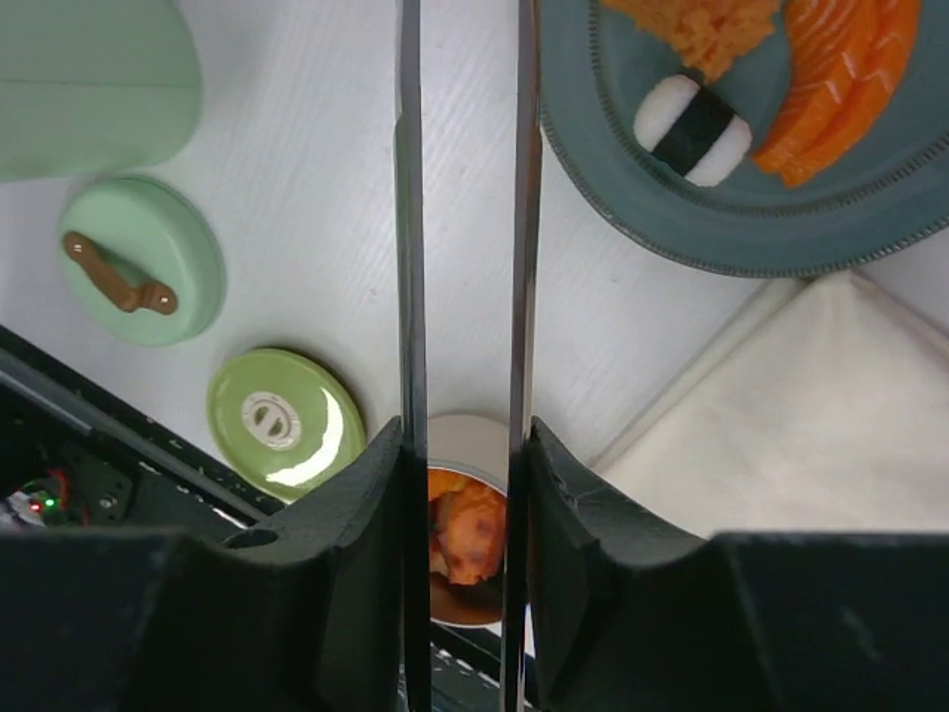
Keeping the gripper fixed, which way in the image must the cloth @ (x=816, y=430) be moved to line up with it: left or right?
A: right
B: left
B
Taking the black-and-white roll as the fixed target, in which direction, right or left, must the lime-green lid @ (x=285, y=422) travel within the frame?
A: left
B: right
B
To end up at the black-and-white roll, does the lime-green lid have to move farther from the camera or closer to it?
A: closer
B: farther
A
Is the grey-blue plate @ (x=881, y=200) within 100 millimetres of the gripper's fingertips, taking the shortest straight path?
A: No
B: Yes
A
Going by the picture alone, is the cloth @ (x=816, y=430) up or down from the grey-blue plate @ (x=881, y=200)? Pick one.
A: down
B: up
A
What vertical direction in the picture is the lime-green lid from the black-and-white roll, up or down?
A: up
B: down
B
